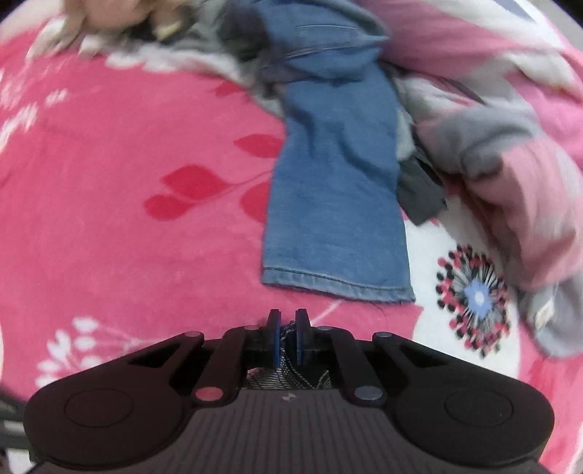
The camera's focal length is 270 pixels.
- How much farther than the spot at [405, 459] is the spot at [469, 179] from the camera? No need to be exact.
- ~22 centimetres
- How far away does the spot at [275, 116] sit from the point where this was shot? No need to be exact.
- ~29 centimetres
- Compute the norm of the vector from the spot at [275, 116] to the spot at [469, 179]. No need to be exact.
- ~24 centimetres
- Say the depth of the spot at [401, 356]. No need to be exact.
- ~7 centimetres
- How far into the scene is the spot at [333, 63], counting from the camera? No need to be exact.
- ~25 centimetres
